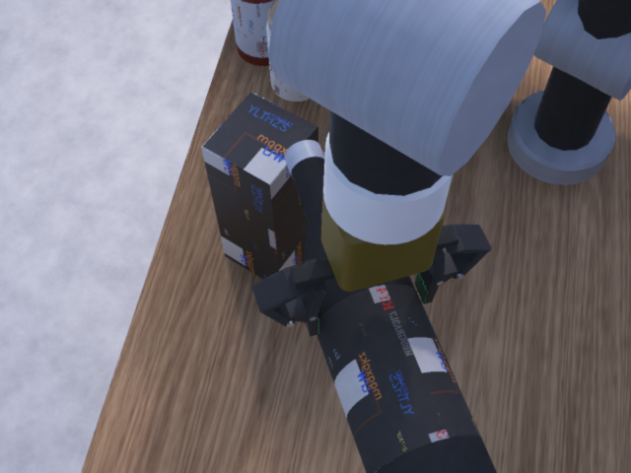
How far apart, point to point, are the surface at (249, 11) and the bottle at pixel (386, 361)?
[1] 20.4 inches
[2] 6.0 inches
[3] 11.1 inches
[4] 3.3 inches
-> 1
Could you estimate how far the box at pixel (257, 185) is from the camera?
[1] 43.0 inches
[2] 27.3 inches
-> 2
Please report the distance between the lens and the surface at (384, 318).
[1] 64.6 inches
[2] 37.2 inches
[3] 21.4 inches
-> 3
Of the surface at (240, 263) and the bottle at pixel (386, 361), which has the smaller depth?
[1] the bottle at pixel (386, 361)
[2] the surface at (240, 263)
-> 1
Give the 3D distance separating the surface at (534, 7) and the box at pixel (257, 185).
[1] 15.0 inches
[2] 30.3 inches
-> 1
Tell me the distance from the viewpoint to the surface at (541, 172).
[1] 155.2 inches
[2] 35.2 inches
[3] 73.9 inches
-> 2
